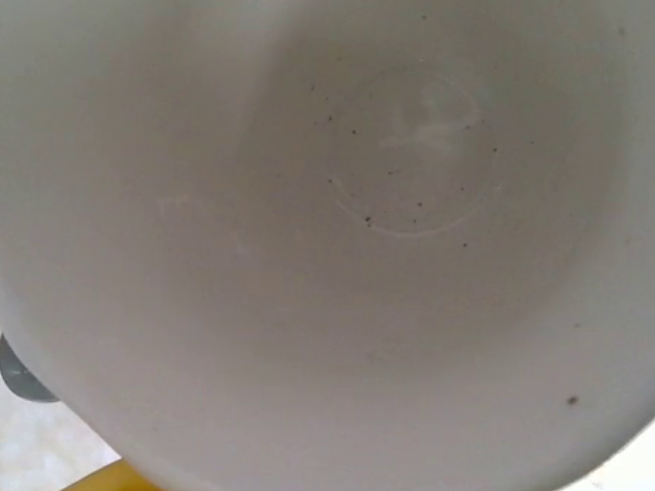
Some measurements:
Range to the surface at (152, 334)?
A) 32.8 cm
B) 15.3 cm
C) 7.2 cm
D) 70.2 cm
C

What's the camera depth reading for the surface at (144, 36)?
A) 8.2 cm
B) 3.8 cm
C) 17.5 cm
A

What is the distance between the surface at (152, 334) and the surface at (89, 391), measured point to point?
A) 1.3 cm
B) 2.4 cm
A

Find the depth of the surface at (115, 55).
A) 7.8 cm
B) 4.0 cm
A

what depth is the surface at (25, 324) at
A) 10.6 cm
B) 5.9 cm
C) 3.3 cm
B

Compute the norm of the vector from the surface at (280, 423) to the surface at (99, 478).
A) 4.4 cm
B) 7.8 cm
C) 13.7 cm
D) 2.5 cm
D

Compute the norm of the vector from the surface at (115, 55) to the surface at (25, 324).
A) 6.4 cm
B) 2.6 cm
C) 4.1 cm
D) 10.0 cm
C

